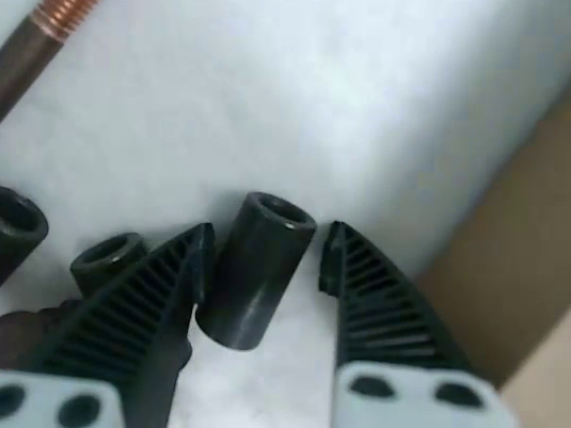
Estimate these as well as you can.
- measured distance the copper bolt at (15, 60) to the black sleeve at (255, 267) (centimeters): 6.9
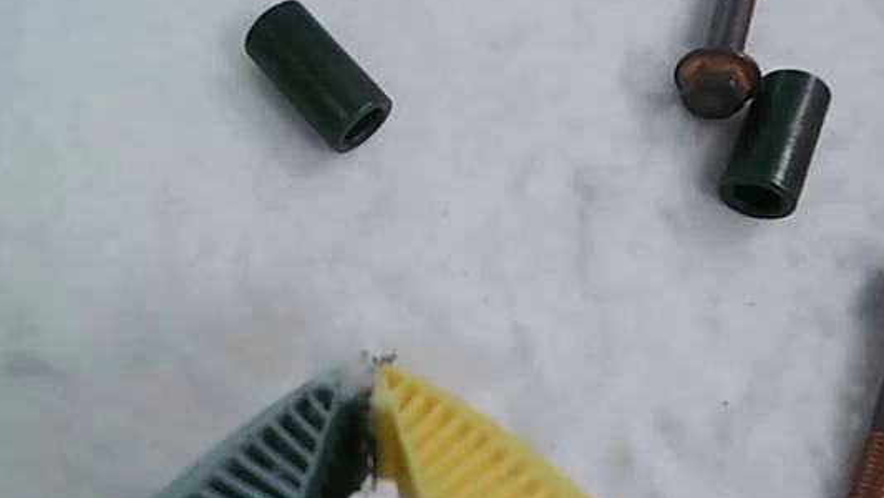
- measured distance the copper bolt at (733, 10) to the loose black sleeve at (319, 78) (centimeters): 11.2
